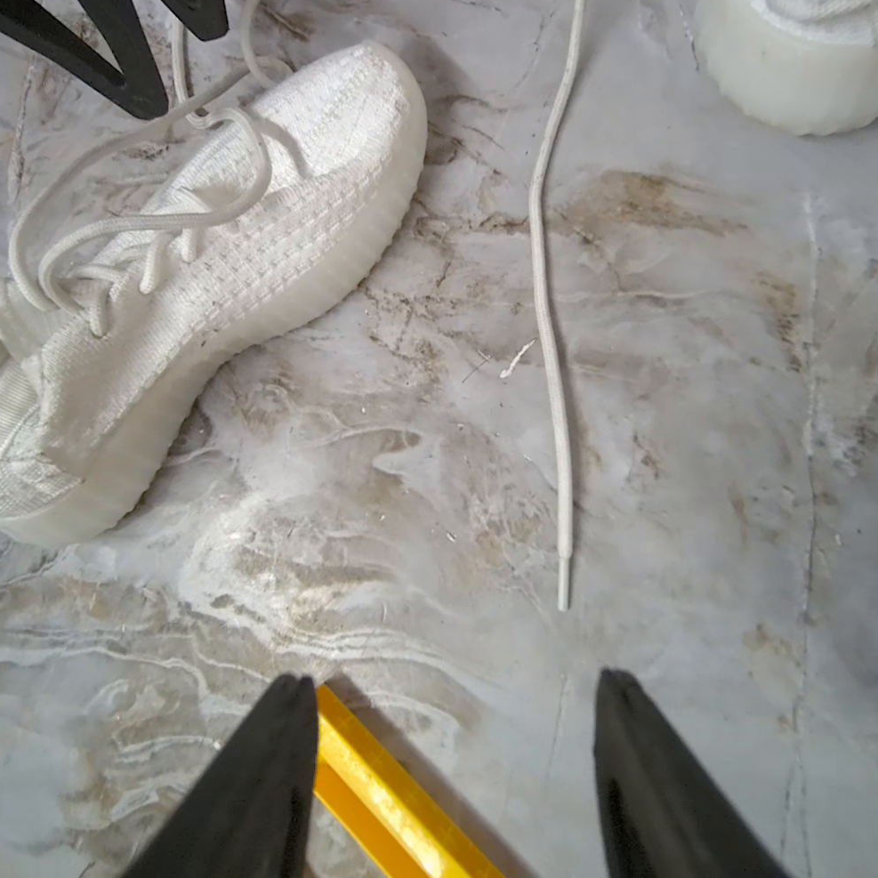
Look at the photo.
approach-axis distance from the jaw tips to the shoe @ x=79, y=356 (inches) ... 5
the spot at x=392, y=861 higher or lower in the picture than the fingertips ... lower
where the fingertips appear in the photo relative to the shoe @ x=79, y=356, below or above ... below
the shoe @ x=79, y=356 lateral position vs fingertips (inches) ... left by 5
